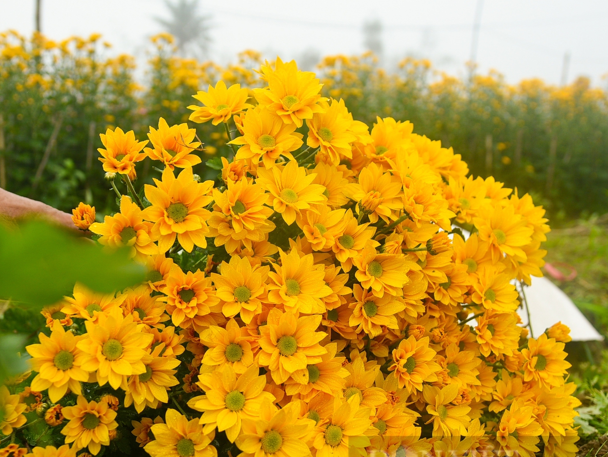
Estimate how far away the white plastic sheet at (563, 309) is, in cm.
243.6
